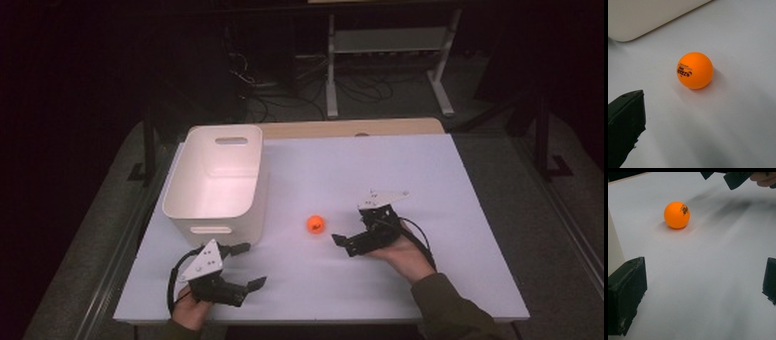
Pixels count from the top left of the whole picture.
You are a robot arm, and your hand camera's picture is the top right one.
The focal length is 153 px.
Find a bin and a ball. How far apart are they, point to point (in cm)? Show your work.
Bin: pixel (634, 14), depth ~ 21.3 cm
Ball: pixel (695, 70), depth ~ 15.0 cm
Gap in the image plane ~ 12.2 cm
Depth gap = 21.3 - 15.0 = 6.3 cm
Total distance = sqrt(gap in the image plane**2 + depth gap**2) = sqrt(12.2**2 + 6.3**2) = 13.7 cm
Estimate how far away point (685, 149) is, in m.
0.140
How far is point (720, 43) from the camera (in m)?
0.220
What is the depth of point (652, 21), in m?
0.236
